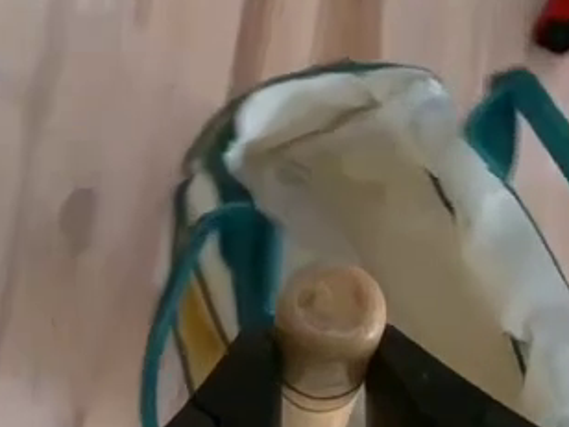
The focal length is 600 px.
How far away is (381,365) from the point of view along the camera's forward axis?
8.7 centimetres

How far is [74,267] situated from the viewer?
30.2 cm

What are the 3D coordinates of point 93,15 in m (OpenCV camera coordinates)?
(-0.101, -0.104, 0.319)

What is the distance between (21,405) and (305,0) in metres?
0.272

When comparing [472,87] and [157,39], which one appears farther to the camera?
[472,87]

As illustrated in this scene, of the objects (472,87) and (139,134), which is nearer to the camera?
(139,134)

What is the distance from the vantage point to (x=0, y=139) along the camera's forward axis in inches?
11.70

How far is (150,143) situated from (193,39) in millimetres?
64

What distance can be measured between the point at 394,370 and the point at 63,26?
0.289 m

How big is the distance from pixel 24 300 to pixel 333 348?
245 millimetres

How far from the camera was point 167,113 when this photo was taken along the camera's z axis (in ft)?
1.071

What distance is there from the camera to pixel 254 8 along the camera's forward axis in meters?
0.350

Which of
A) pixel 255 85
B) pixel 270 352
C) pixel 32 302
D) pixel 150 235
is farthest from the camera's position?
pixel 255 85

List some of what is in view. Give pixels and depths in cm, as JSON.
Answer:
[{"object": "wooden trowel handle", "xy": [320, 355], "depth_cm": 9.1}]

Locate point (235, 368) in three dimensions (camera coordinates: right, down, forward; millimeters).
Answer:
(-7, 22, 84)

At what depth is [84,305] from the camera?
0.989ft

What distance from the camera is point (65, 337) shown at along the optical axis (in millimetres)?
297

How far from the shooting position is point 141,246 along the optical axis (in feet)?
1.031
